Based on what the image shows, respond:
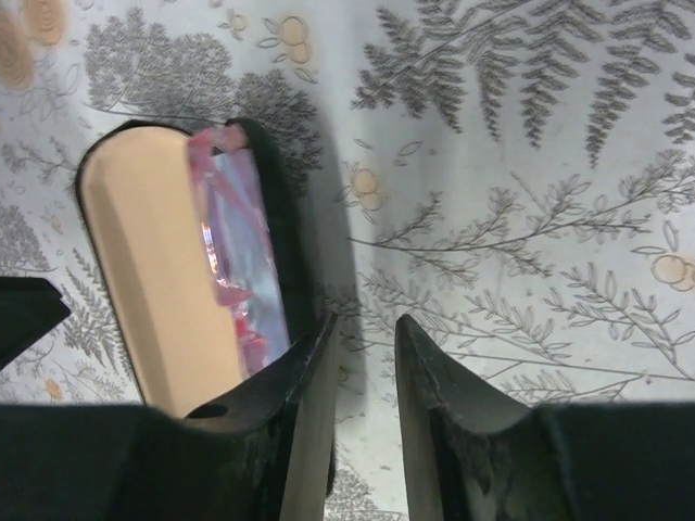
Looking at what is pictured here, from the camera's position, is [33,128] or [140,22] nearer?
[140,22]

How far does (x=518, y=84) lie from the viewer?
0.463ft

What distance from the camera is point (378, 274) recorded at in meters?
0.19

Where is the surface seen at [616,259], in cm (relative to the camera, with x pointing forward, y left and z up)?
(14.5, -8.6, 0.0)

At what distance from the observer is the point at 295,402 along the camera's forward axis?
0.08 metres

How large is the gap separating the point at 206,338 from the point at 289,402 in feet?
0.47

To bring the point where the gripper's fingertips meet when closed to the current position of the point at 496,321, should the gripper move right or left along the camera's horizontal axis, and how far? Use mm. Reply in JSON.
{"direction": "right", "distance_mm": 50}

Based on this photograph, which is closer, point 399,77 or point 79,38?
point 399,77

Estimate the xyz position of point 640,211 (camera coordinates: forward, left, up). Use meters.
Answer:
(0.137, -0.089, 0.015)

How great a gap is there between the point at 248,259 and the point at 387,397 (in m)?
0.10

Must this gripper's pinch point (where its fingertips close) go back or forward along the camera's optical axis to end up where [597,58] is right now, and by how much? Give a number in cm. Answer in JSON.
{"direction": "back", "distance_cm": 2.0}

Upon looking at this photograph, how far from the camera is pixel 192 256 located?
7.84 inches

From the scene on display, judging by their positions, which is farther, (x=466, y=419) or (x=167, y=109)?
(x=167, y=109)

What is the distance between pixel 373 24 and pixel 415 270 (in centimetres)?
8.8

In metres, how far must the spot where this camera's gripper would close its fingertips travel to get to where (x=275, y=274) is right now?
0.03

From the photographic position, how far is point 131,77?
0.22 meters

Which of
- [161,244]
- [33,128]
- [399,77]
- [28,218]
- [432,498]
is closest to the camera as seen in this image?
[432,498]

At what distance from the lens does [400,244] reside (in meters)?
0.18

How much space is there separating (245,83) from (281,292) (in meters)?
0.09

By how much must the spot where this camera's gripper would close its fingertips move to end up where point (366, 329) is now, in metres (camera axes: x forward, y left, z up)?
(0.055, -0.002, -0.010)

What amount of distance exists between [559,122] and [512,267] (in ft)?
0.17

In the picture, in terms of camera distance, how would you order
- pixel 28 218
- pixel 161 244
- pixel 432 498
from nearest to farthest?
pixel 432 498, pixel 161 244, pixel 28 218

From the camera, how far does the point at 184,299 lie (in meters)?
0.21

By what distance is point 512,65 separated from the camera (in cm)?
14.0

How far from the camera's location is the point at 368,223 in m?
0.18

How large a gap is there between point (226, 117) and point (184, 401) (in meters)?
0.14

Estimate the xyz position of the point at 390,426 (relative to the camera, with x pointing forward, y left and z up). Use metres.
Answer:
(0.217, -0.020, -0.077)
